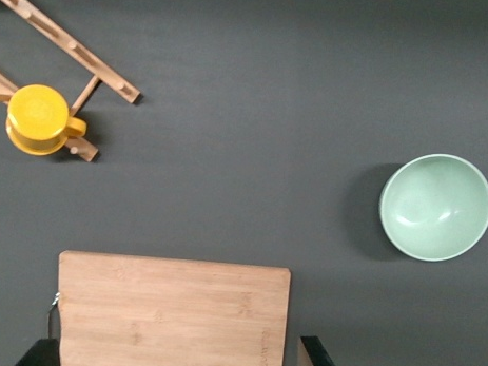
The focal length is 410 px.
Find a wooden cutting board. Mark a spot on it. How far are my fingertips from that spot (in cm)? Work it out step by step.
Where the fingertips would meet: pixel (181, 363), depth ≈ 16.4 cm
Wooden cutting board: pixel (172, 339), depth ≈ 59.3 cm
Forward = object depth - fingertip depth = 59.3 - 16.4 = 42.9 cm
Right of the fingertips ≈ -4.0 cm
Down from the fingertips ≈ 12.7 cm
Straight-line distance = √(forward² + right² + down²) = √(42.9² + (-4.0)² + 12.7²) = 44.9 cm
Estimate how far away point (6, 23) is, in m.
0.574
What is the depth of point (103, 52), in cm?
57.0
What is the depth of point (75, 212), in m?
0.596
